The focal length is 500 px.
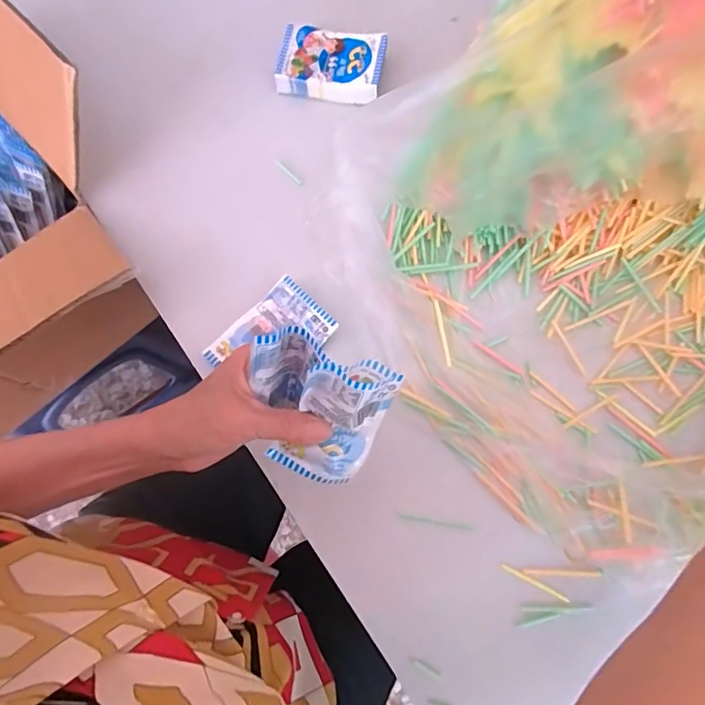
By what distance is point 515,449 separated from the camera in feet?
1.36

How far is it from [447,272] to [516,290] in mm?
65

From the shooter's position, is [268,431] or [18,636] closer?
[18,636]

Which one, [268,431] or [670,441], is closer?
[268,431]

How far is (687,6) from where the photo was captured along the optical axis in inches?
15.85

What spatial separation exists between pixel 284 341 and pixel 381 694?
0.45 m

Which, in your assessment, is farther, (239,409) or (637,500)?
(637,500)

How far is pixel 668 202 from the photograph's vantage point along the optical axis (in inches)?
17.55

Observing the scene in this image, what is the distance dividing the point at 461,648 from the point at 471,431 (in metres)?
0.17

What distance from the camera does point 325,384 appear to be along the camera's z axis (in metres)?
0.29

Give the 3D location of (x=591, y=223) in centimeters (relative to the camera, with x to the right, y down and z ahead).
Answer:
(21.8, -11.8, 45.3)

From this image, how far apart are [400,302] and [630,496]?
0.25 meters

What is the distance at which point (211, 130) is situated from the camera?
0.53 meters

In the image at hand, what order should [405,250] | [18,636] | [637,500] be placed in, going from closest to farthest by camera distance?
[18,636] → [637,500] → [405,250]

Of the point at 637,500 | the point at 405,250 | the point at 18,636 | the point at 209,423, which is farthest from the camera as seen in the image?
the point at 405,250

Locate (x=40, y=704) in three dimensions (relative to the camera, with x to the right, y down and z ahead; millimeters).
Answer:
(-123, 139, 195)

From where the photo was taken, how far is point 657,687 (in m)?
0.29

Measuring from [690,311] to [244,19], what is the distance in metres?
1.00

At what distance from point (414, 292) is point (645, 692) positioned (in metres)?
0.32

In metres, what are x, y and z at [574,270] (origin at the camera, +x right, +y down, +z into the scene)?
(0.205, -0.075, 0.459)

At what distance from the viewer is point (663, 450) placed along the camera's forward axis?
418 mm

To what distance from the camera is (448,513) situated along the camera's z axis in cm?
41.4

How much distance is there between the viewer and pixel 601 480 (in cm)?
40.4
